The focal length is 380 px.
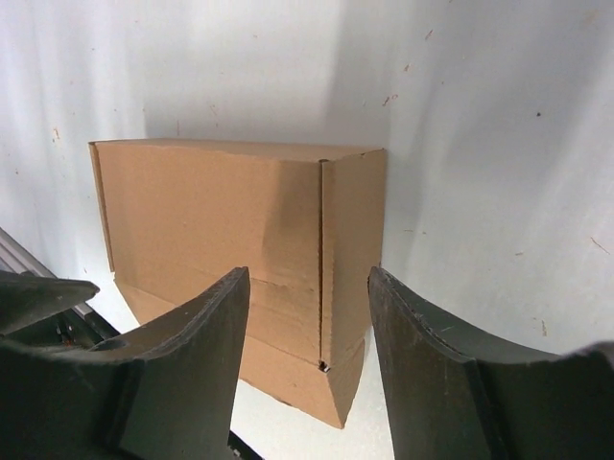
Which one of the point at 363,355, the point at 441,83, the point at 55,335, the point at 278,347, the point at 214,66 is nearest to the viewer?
the point at 441,83

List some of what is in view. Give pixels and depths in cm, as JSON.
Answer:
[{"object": "box", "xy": [230, 249], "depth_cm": 19.2}]

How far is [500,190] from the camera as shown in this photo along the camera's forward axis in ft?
0.529

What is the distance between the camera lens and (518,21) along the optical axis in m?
0.148

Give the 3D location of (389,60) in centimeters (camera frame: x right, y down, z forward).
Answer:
(3.8, -7.6, 17.8)

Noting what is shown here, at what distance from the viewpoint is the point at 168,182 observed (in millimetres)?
210

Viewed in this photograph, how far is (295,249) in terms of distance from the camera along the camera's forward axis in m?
0.166

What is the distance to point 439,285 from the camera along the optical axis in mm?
185

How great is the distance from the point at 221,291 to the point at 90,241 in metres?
0.345

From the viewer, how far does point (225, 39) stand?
0.760 feet

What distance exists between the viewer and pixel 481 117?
16.0 cm

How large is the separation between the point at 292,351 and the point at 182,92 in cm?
18.9

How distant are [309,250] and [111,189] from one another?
15.6cm

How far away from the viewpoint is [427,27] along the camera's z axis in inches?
6.53

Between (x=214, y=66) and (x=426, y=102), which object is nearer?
(x=426, y=102)

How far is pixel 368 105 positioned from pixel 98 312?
0.397m

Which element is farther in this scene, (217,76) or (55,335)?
(55,335)

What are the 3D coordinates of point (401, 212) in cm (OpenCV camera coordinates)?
(4.6, -0.6, 18.9)
